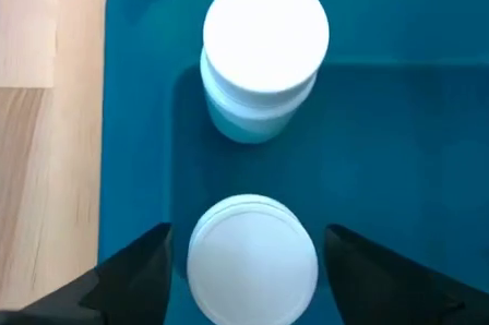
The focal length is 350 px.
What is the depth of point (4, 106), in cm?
17.6
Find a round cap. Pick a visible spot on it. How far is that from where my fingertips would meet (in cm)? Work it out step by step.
Where the fingertips would meet: at (250, 239), depth: about 11.0 cm
Round cap: at (266, 23), depth: about 9.7 cm
Ahead = object depth - fingertip depth = 9.7 - 11.0 = -1.3 cm
Right of the fingertips: about 0.3 cm
Down from the fingertips: about -6.1 cm
Straight-line distance = sqrt(ahead^2 + right^2 + down^2) = sqrt((-1.3)^2 + 0.3^2 + (-6.1)^2) = 6.2 cm
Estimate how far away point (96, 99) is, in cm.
17.3
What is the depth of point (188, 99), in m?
0.171
